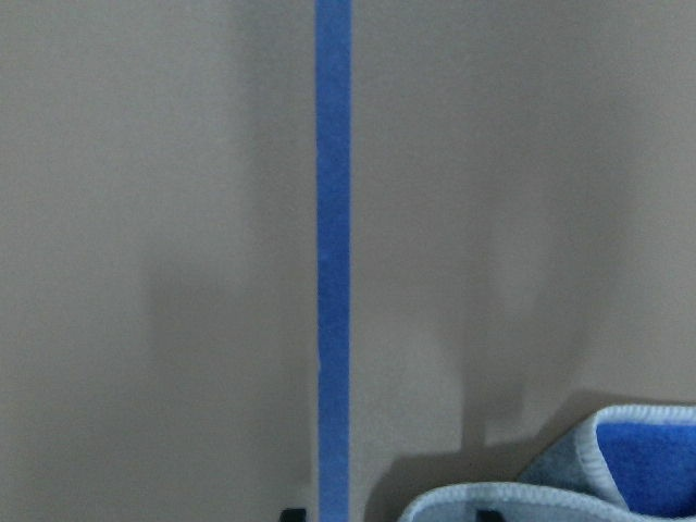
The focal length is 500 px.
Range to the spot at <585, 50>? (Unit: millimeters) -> Somewhere near 145 millimeters.
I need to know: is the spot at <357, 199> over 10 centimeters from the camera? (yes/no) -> yes
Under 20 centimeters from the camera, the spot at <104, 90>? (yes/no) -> yes
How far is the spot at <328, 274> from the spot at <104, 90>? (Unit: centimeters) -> My estimate is 8.4 centimeters.
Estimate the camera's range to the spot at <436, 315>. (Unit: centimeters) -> The spot at <436, 315> sits about 16.1 centimeters away.
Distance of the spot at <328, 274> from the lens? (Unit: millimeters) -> It's about 157 millimeters away.
